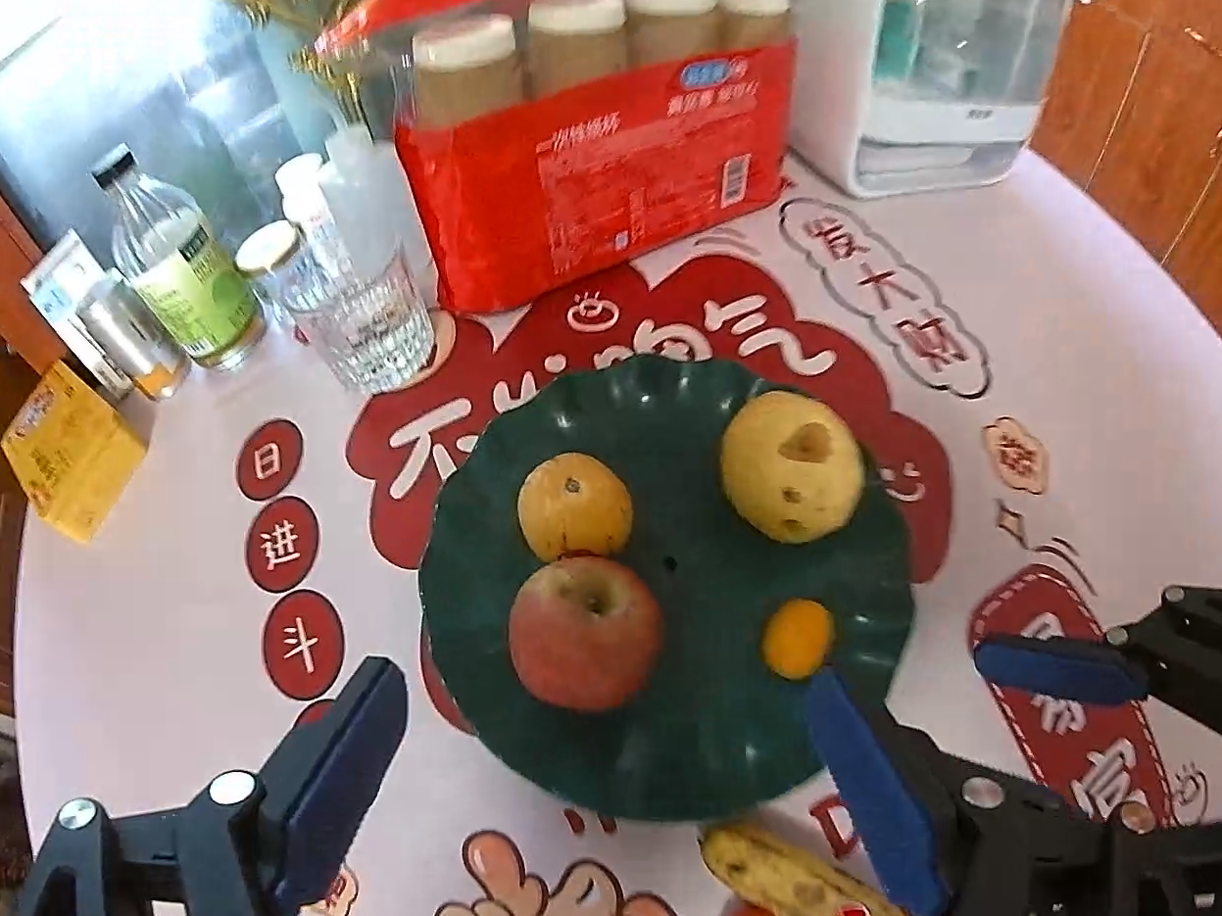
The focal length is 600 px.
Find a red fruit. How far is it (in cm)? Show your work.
Position in the image: (585, 629)
Edge pixels: (561, 706), (607, 559)
Size in pixels = sqrt((607 - 561)**2 + (706 - 559)**2) = 154 px
Real size ~ 6.4 cm
Distance from the camera = focal length * real size / size in pixels = 600 * 6.4 / 154 = 24.9 cm
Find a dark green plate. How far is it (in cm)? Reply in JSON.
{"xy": [710, 740], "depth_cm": 25.6}
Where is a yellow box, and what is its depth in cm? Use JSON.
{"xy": [84, 434], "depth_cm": 33.1}
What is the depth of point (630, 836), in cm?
24.8
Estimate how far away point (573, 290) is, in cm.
40.1
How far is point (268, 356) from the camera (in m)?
0.403
